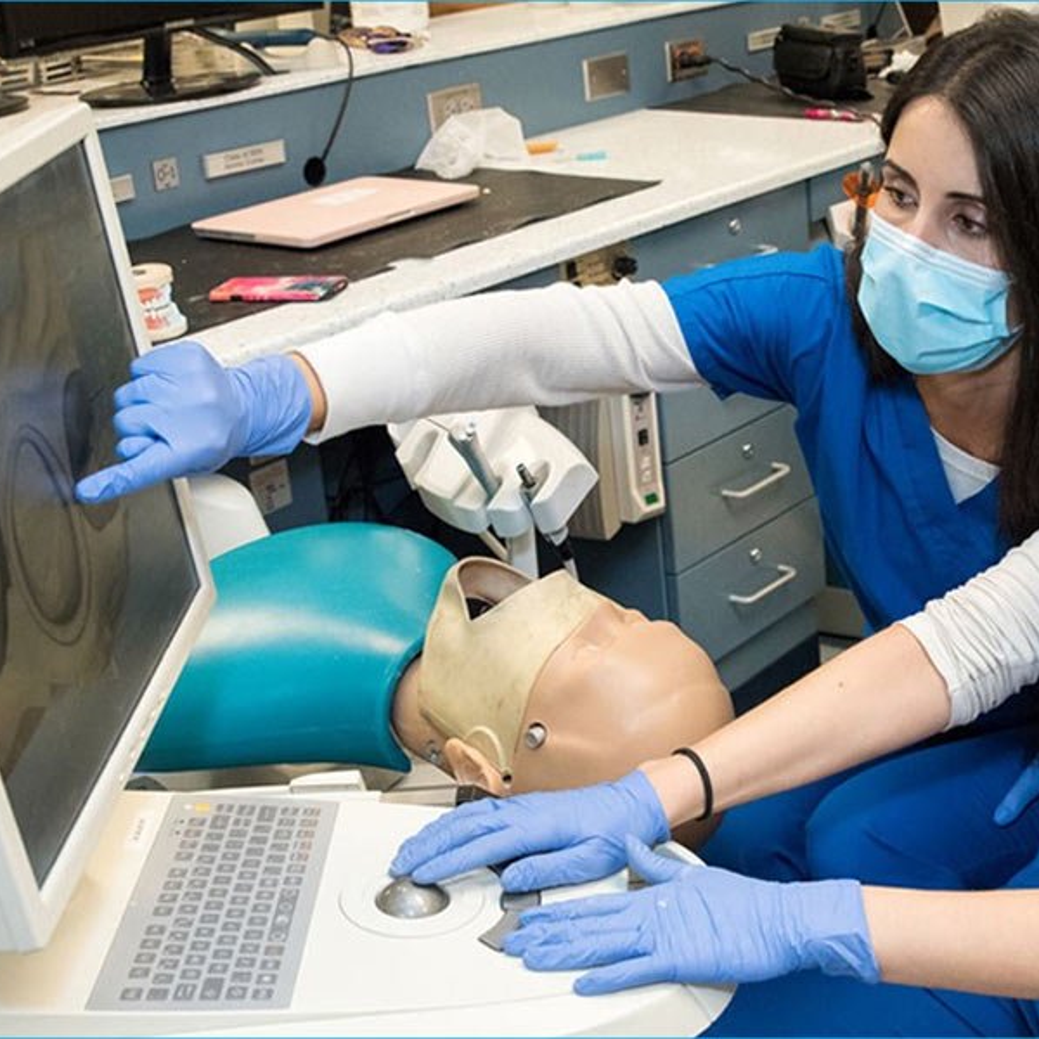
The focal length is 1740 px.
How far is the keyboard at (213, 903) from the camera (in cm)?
93.1
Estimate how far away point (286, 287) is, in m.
1.963
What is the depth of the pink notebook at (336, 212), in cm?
228.1
